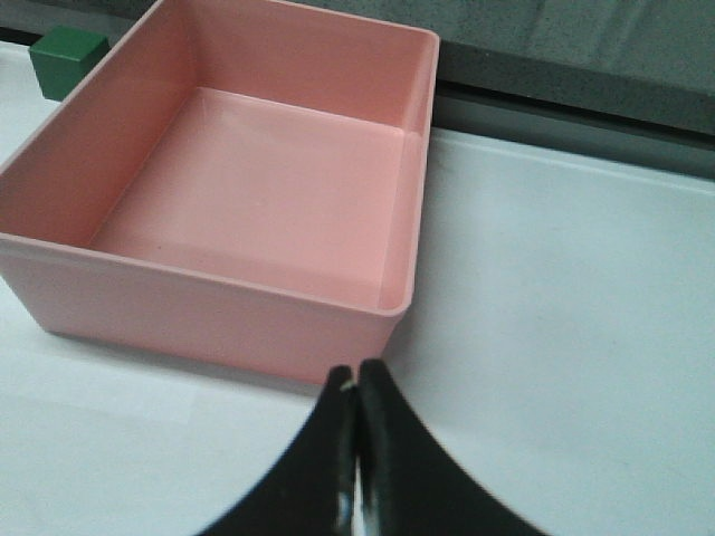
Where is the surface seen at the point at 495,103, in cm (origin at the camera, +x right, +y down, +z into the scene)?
(14.3, -15.3, 55.6)

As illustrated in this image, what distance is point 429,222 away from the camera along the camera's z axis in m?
0.480

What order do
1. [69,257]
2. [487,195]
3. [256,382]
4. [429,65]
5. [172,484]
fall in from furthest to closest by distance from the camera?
[487,195] → [429,65] → [256,382] → [172,484] → [69,257]

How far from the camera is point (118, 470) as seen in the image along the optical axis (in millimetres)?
309

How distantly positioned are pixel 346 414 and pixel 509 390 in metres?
0.315

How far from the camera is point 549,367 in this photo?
0.397 meters

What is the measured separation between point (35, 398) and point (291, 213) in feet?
0.731

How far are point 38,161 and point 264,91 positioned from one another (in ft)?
0.858

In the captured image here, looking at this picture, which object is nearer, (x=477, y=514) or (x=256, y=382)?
(x=477, y=514)

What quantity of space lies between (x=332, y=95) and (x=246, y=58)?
0.089m

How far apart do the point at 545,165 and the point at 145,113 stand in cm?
38.1

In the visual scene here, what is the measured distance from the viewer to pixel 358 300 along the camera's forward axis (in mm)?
410

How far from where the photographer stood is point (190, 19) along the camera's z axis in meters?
0.505

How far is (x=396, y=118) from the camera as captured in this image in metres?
0.556

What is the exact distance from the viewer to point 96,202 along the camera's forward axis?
409 millimetres

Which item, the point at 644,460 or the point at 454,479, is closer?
the point at 454,479

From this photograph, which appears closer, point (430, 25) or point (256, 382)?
point (256, 382)

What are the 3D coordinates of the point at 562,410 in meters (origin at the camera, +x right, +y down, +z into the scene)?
(0.141, 0.105, 0.375)

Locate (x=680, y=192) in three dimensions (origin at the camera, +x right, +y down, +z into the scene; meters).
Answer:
(0.330, -0.063, 0.561)

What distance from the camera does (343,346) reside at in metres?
0.313

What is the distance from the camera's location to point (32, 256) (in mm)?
289

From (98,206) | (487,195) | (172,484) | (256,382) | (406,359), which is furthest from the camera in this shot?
(487,195)

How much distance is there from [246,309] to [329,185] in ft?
0.707
